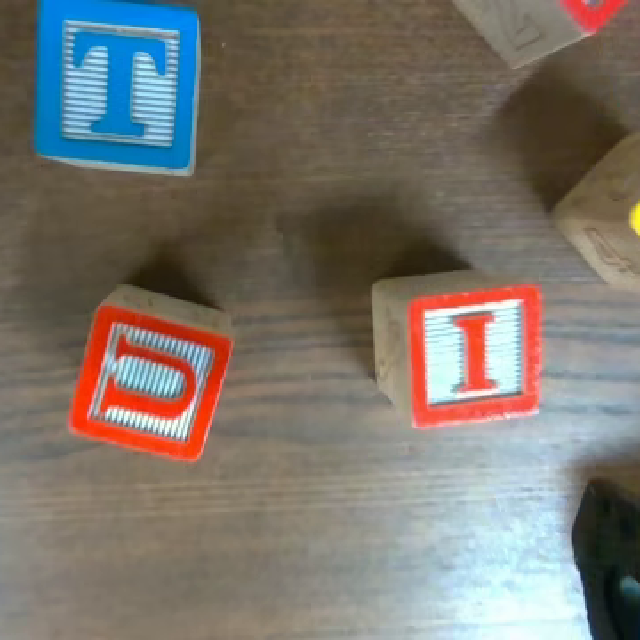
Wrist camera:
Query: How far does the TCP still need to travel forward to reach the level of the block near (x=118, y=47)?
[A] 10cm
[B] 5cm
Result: [B]
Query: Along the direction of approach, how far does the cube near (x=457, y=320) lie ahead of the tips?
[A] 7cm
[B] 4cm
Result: [B]
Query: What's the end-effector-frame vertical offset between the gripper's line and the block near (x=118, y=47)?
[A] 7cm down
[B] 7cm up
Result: [B]
